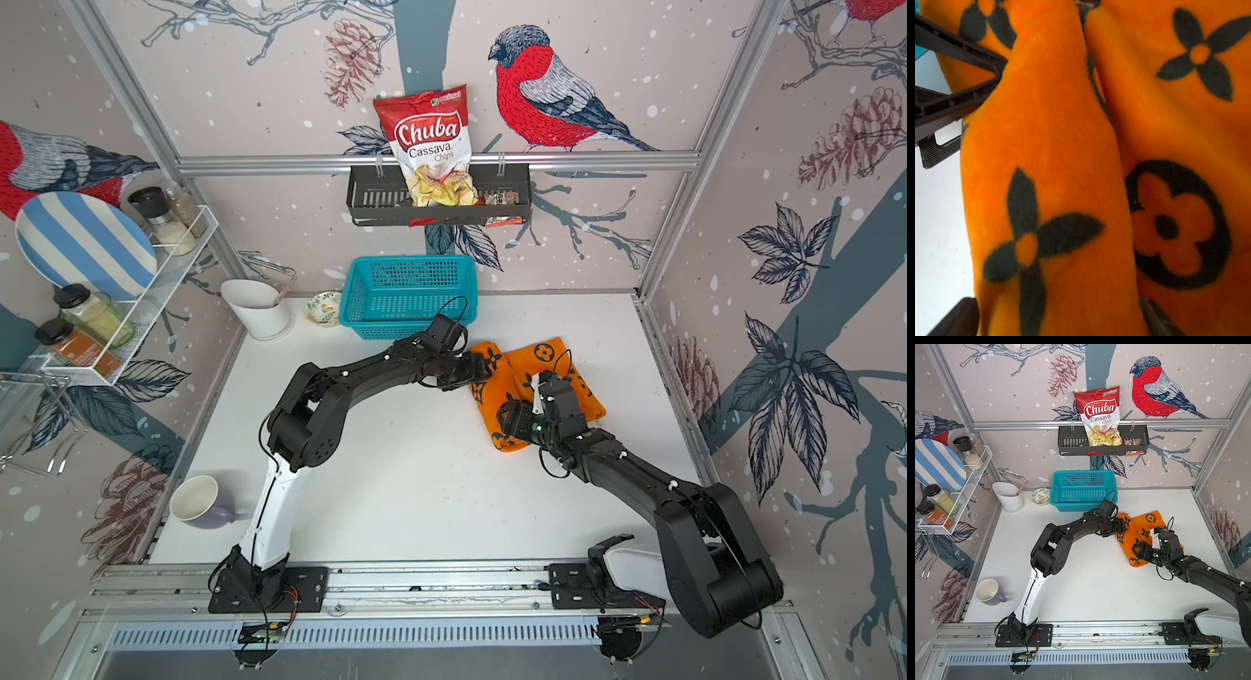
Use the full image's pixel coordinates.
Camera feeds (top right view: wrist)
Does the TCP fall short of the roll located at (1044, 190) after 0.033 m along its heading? nope
